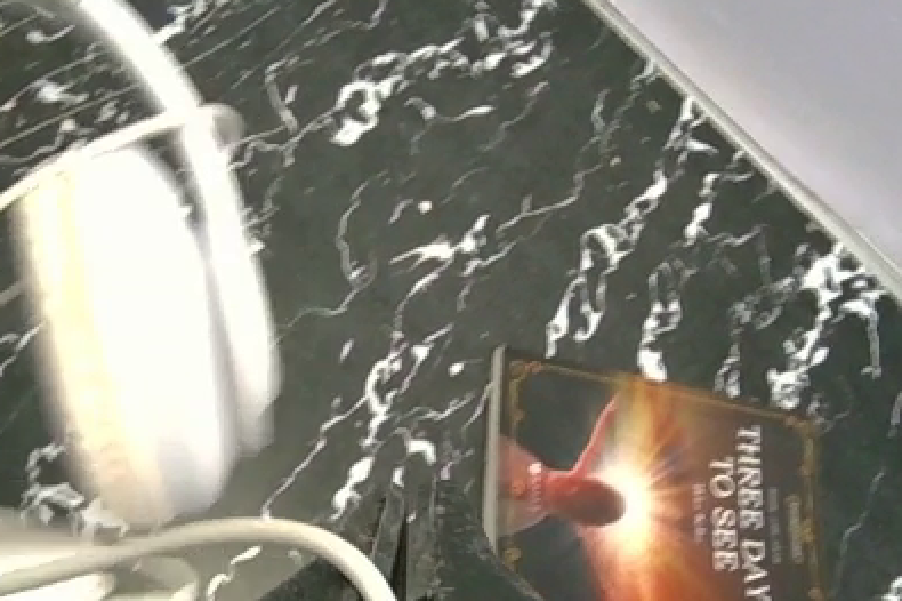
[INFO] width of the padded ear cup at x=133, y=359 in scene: 3.8 centimeters
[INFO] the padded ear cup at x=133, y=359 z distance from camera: 20.5 centimeters
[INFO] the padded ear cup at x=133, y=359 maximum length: 8.1 centimeters
